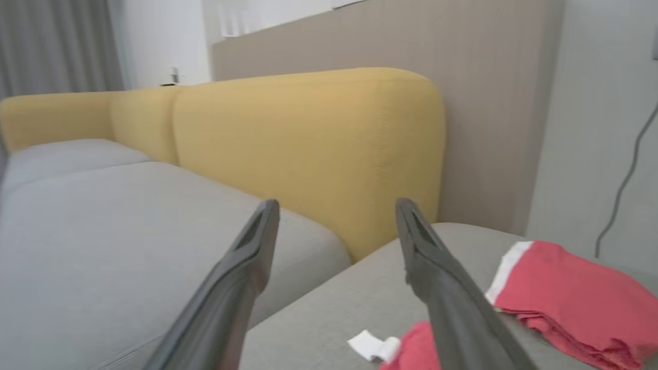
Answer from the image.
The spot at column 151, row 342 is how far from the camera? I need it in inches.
roughly 14.2 in
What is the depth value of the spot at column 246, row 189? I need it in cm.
roughly 93.8 cm
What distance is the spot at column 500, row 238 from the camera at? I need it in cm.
roughly 51.9 cm
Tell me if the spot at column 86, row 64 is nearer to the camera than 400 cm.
yes
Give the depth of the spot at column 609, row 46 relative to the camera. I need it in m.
roughly 0.683 m
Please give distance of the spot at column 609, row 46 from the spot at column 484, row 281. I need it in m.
roughly 0.750 m
